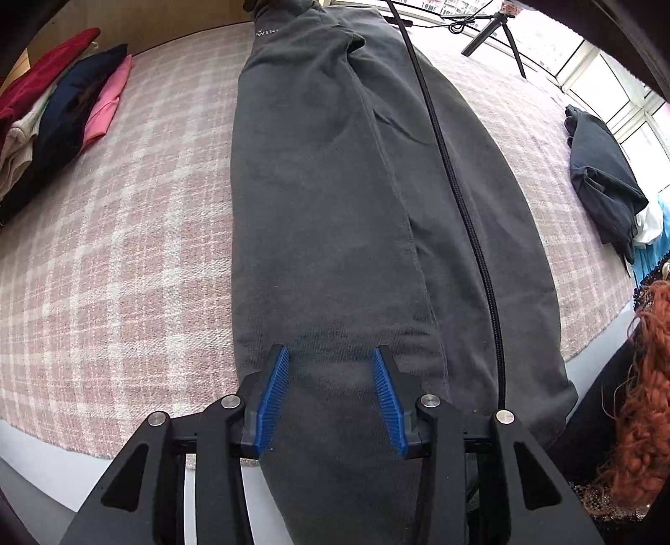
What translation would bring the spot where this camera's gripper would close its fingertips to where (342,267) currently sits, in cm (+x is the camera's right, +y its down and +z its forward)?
(0.7, -4.3, 0.8)

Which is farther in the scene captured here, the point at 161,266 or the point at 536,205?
the point at 536,205

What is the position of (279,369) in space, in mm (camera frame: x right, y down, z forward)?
(-20, 34, 97)

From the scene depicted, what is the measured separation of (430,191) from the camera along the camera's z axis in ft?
0.506

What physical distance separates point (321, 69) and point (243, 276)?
0.194 metres

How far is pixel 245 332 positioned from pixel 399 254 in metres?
0.093

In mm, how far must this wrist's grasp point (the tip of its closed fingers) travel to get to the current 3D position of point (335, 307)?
23

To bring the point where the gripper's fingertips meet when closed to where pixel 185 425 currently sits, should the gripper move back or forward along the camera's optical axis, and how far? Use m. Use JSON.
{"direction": "back", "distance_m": 0.065}

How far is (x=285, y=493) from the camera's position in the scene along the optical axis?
103 mm

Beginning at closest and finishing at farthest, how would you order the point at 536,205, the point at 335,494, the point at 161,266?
the point at 335,494, the point at 161,266, the point at 536,205

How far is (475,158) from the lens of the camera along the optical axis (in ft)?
0.565

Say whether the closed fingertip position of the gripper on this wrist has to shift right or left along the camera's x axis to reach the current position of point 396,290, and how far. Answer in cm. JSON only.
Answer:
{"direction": "right", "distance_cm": 3.6}

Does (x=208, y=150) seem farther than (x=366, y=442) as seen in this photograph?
Yes

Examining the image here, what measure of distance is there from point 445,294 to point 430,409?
0.274 ft

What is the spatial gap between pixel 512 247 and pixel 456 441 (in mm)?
159

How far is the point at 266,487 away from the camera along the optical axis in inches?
4.31

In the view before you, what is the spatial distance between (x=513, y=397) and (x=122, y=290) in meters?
0.265

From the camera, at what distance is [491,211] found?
0.161 meters

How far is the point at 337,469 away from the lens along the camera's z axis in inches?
4.32

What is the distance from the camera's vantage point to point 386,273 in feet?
0.453

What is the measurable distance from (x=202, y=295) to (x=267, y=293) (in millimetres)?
40

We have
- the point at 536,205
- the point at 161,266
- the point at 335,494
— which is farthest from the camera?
the point at 536,205

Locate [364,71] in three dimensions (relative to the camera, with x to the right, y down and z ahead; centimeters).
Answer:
(3.2, -19.8, 17.8)

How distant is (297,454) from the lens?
110 millimetres

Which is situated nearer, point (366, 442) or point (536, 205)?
point (366, 442)

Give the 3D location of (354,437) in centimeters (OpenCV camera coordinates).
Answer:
(1.2, 7.9, 11.6)

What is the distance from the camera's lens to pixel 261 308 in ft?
0.420
